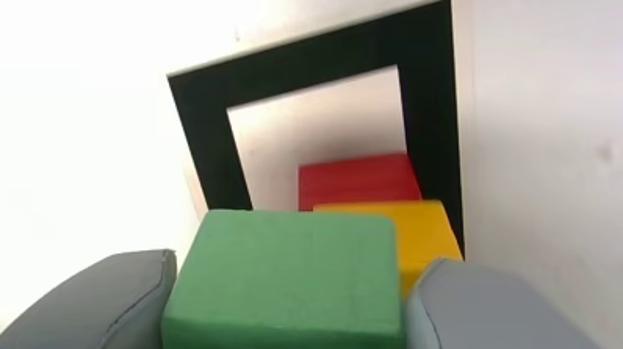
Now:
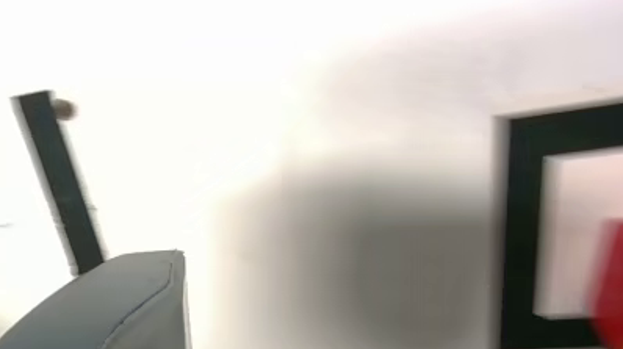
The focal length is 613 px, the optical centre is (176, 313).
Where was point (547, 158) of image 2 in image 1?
[228, 110]
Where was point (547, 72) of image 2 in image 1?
[194, 26]
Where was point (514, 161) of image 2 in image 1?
[194, 117]
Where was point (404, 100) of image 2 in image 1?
[76, 68]
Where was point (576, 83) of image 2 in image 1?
[224, 35]
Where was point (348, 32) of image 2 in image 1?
[1, 6]
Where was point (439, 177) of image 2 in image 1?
[132, 139]
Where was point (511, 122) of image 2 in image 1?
[178, 79]
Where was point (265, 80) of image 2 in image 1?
out of view
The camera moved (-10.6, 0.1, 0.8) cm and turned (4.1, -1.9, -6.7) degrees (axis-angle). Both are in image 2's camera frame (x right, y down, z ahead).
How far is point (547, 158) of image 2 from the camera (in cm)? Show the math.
Same point in image 1: (228, 110)
Lens distortion: small
With the camera's turn undone = (228, 110) rotated by (-4.1, 1.9, 6.7) degrees = (268, 165)
Shift in x = 268 - 547 = -279 px
Pixels from centre = 268 - 176 = 92 px
Depth = (focal length * move right - pixels from centre * move ahead) / shift = (613 * (-10.6) - 92 * 0.8) / (-279) = (-6497.8 - 73.6) / (-279) = -6571.4 / (-279) = 23.6 cm
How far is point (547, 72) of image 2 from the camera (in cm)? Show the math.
Same point in image 1: (194, 26)
Lens distortion: small
With the camera's turn undone = (194, 26) rotated by (-4.1, 1.9, 6.7) degrees = (243, 82)
Shift in x = 243 - 547 = -304 px
Pixels from centre = 243 - 176 = 67 px
Depth = (focal length * move right - pixels from centre * move ahead) / shift = (613 * (-10.6) - 67 * 0.8) / (-304) = (-6497.8 - 53.6) / (-304) = -6551.4 / (-304) = 21.6 cm
